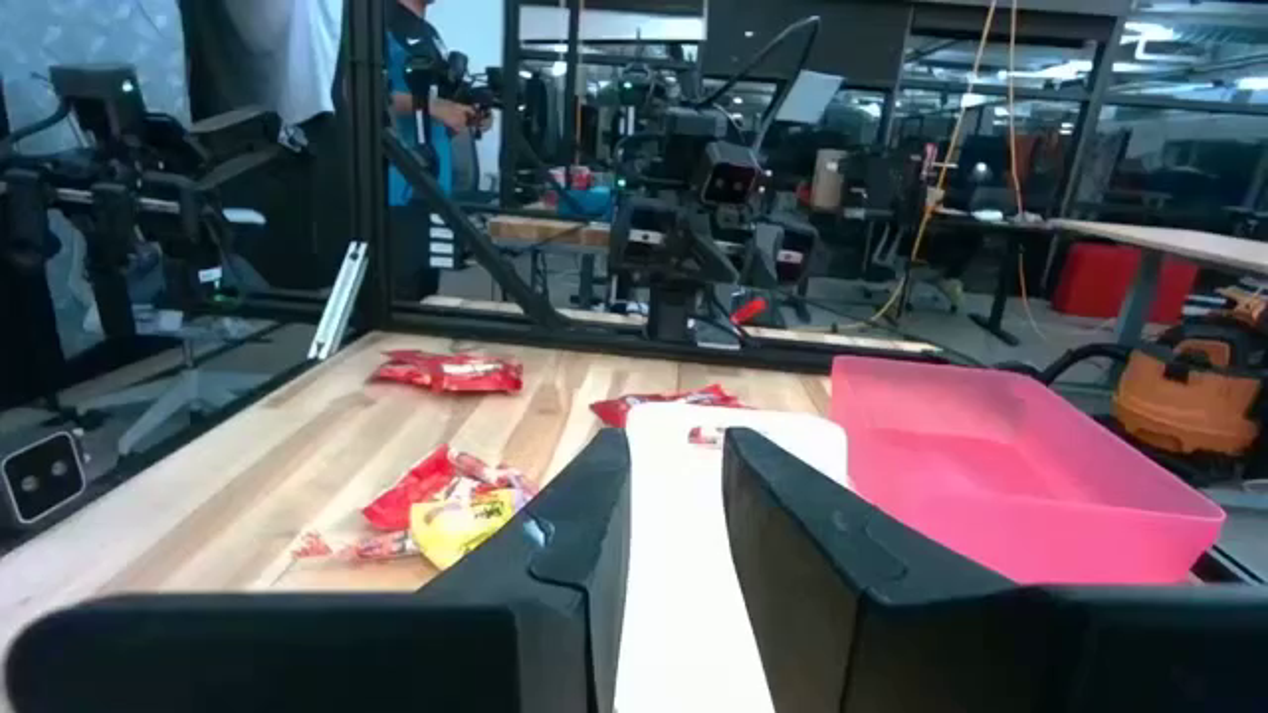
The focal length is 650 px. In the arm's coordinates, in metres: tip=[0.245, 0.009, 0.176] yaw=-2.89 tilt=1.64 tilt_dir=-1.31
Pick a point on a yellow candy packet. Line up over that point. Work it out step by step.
Yellow candy packet: at (456, 523)
Going straight down, the gripper lands: below the image
Offset right in the image ≈ -0.097 m
Offset up in the image ≈ 0.232 m
Image right, in the arm's axes = (cos(yaw), sin(yaw)) = (cos(-2.89), sin(-2.89)) = (-0.969, -0.249)
Image up, in the arm's axes = (-sin(yaw), cos(yaw)) = (0.249, -0.969)
Move = offset right * image right + offset up * image up = -0.097 * (-0.969, -0.249) + 0.232 * (0.249, -0.969) = (0.152, -0.201) m
Goal = tip + move = (0.245, 0.009) + (0.152, -0.201) = (0.397, -0.192) m
Distance to move = sqrt(0.152^2 + (-0.201)^2) = 0.252 m
Lined up already (within 0.02 m)? 0.252 >= 0.02, so no
